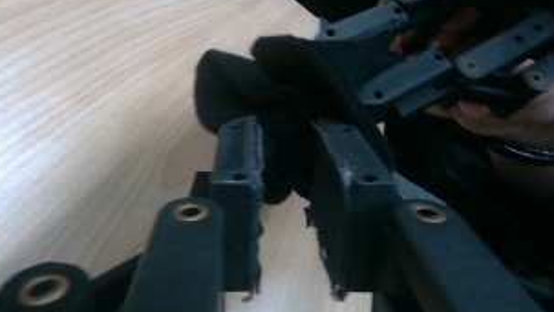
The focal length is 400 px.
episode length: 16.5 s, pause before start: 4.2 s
### Which lies at the greater depth: the spot at x=337, y=39 or the spot at x=128, y=103? Answer in a sentence.
The spot at x=128, y=103 is the farther one.

### How far is the spot at x=99, y=70 from where the picture was taken, in centimeters? Tell me briefly.
20.7cm.

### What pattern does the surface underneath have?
It has a light wood-grain pattern.

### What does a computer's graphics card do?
It processes and renders images for display on a screen.

### How far away from the viewer does the spot at x=522, y=33 sit, in centimeters? Answer in a sentence.
The spot at x=522, y=33 sits about 15.0cm away.

### Find the depth of the sock @ x=273, y=84. [centimeters] Answer in a sentence.
It's roughly 11.9cm from the lens.

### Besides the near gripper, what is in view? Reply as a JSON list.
["black fabric item", "light wooden surface", "second gripper", "person's hand"]

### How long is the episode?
16.5 s

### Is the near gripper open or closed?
Partly open

